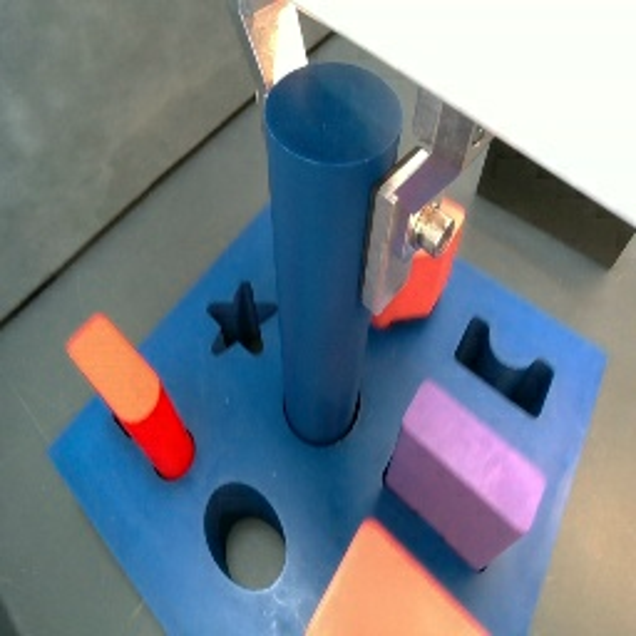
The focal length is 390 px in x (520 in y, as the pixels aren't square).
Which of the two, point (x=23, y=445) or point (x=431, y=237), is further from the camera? Point (x=23, y=445)
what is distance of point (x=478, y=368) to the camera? Around 25.4cm
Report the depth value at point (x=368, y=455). Around 20.4cm
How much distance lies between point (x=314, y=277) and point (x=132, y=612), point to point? Around 19.0cm
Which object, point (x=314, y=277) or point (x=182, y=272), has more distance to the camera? Point (x=182, y=272)
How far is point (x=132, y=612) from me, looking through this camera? Around 21.8cm
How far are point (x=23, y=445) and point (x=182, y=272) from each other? Around 14.7cm
